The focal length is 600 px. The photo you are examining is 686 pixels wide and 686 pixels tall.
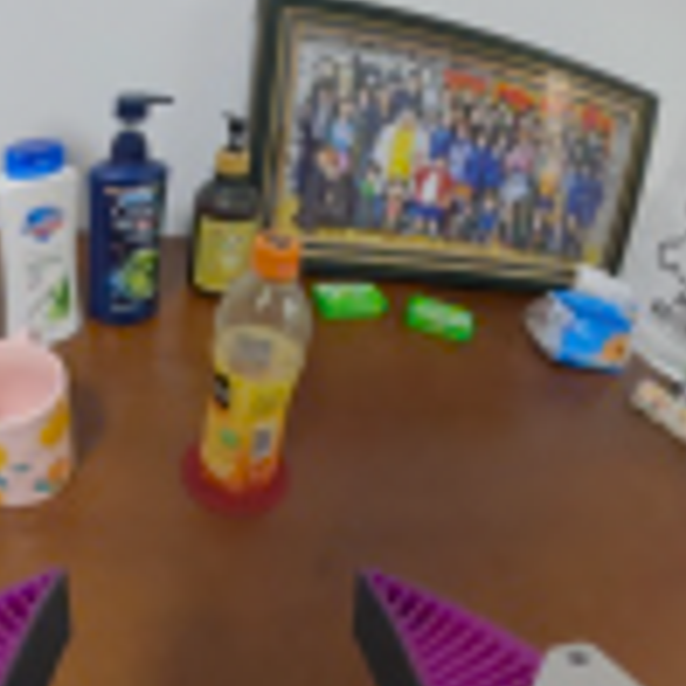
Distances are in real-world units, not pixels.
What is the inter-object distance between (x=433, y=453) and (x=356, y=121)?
407 millimetres

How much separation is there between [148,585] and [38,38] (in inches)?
24.51

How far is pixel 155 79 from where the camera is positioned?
2.207ft

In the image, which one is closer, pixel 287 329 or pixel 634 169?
pixel 287 329

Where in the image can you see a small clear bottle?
[259, 363]

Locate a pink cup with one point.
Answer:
(10,419)

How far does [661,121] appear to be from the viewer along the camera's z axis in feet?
3.000

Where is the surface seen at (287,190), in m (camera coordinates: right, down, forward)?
(-0.064, -0.188, 0.731)

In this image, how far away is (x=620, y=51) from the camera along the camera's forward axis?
2.690 feet

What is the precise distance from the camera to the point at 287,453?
530 mm

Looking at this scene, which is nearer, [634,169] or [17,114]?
[17,114]

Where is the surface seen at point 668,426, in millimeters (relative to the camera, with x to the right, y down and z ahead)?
(430, 102, 695)

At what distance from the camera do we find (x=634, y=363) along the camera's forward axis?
0.810 metres

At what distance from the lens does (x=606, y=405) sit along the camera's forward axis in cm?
70.6

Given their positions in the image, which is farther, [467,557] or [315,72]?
[315,72]

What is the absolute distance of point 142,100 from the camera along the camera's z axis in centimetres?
49.7

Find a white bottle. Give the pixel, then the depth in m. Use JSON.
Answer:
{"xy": [45, 239], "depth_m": 0.497}

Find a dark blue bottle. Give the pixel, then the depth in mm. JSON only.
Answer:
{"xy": [128, 211], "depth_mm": 541}

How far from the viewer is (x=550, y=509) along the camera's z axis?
0.542m

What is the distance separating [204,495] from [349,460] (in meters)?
0.139

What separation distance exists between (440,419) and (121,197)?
1.257ft
